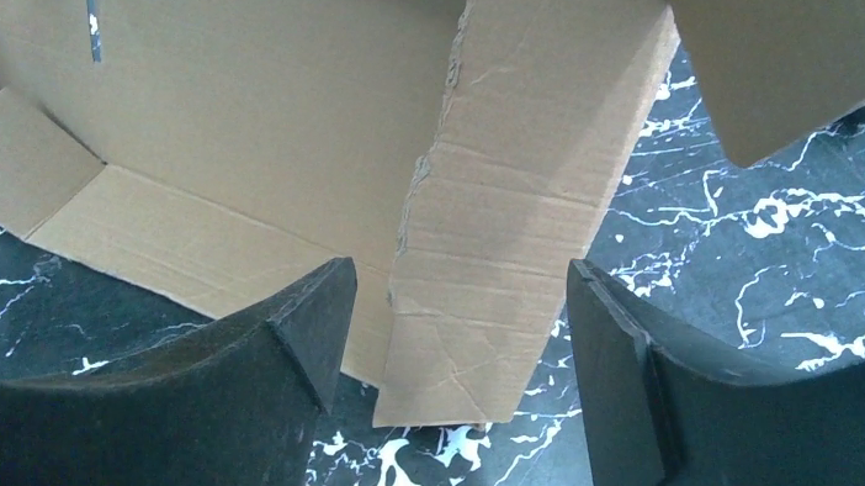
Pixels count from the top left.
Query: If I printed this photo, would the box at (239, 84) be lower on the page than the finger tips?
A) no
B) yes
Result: A)
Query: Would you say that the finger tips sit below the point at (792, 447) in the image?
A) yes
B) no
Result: B)
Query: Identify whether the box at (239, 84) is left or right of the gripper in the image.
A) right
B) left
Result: B)
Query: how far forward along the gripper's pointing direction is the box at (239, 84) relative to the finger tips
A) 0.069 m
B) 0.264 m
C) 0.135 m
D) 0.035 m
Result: C)
